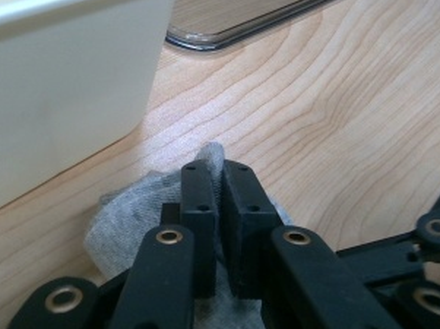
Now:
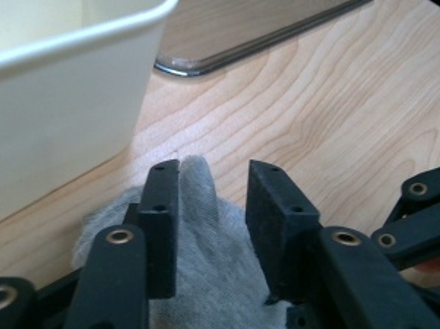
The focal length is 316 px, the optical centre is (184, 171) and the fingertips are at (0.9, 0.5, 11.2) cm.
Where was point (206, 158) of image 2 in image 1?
[223, 139]
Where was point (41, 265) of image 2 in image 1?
[49, 251]
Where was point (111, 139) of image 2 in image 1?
[121, 119]
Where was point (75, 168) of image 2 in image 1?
[83, 150]
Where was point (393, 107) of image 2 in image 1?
[427, 83]
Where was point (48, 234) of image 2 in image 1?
[56, 219]
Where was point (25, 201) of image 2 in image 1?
[30, 183]
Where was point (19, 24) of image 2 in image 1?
out of view
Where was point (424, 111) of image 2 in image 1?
out of view
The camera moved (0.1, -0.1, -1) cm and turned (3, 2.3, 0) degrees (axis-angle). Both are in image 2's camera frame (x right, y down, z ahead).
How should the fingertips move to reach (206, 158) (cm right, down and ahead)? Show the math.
Same point in image 1: (223, 139)
Lens distortion: small
Without the rotation = (223, 139) rotated by (-3, -2.3, 0) degrees = (210, 156)
Disparity in x = 210 - 206 = 4 px, too small to triangulate
Depth by eye: about 16.4 cm
Right of the camera = (x - centre x) * depth / focal length = (206 - 184) * 16.4 / 316 = 1.1 cm
Down from the camera = (y - centre y) * depth / focal length = (158 - 171) * 16.4 / 316 = -0.7 cm
Offset = (right, down, depth) - fingertips = (1.1, -0.7, 16.4) - (0.9, 0.5, 11.2) = (0.2, -1.2, 5.2) cm
Between the fingers? no
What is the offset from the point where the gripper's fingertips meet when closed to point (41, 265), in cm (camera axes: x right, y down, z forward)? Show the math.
Same point in image 1: (49, 251)
Lens distortion: small
Without the rotation = (49, 251) rotated by (-3, -2.3, 0) degrees = (32, 271)
Disparity in x = 32 - 41 = -9 px, too small to triangulate
Depth by eye: about 11.9 cm
Right of the camera = (x - centre x) * depth / focal length = (41 - 184) * 11.9 / 316 = -5.4 cm
Down from the camera = (y - centre y) * depth / focal length = (265 - 171) * 11.9 / 316 = 3.5 cm
Offset = (right, down, depth) - fingertips = (-5.4, 3.5, 11.9) - (0.9, 0.5, 11.2) = (-6.3, 3.0, 0.7) cm
Between the fingers? no
